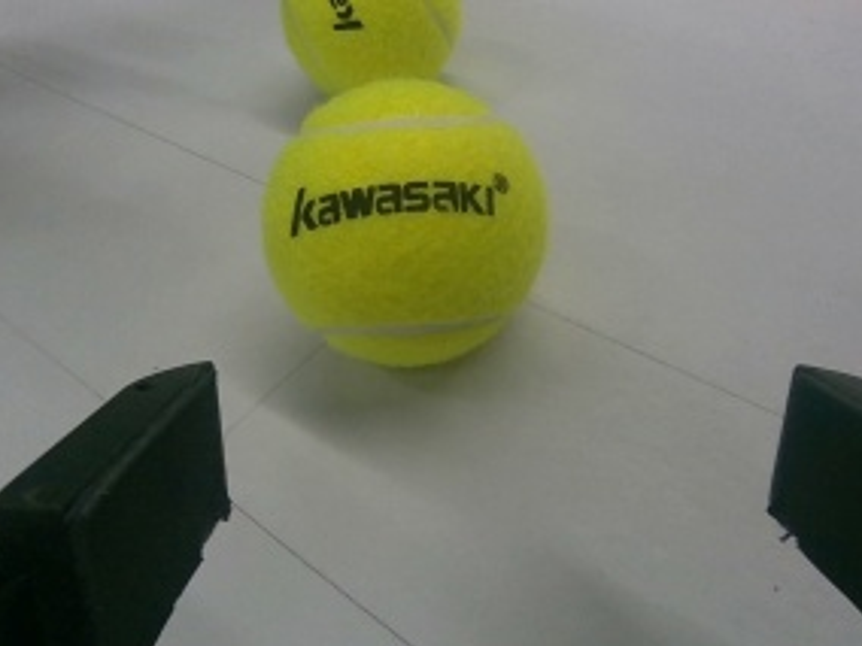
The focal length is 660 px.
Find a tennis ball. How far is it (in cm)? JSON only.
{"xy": [402, 201], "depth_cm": 12.9}
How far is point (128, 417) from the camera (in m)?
0.077
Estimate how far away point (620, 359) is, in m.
0.171
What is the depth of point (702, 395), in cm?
16.1
